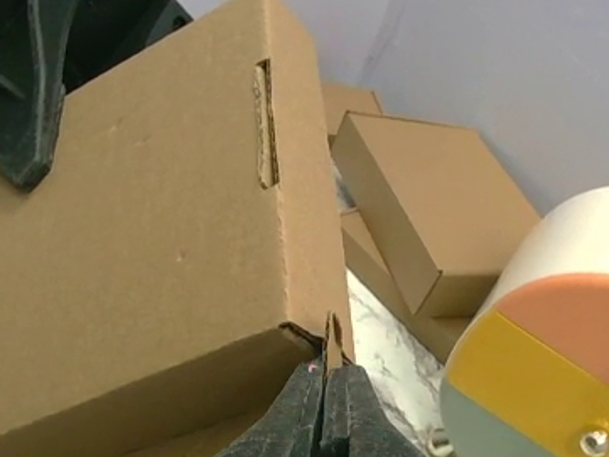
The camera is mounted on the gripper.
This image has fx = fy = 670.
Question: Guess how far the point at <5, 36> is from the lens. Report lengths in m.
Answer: Approx. 0.270 m

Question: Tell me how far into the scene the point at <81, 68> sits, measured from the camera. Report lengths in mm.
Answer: Approx. 309 mm

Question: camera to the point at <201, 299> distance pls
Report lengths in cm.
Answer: Approx. 16.7 cm

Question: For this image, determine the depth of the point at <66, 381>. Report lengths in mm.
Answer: Approx. 179 mm

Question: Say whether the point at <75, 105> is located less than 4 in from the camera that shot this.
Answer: No

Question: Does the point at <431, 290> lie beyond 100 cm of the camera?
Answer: No

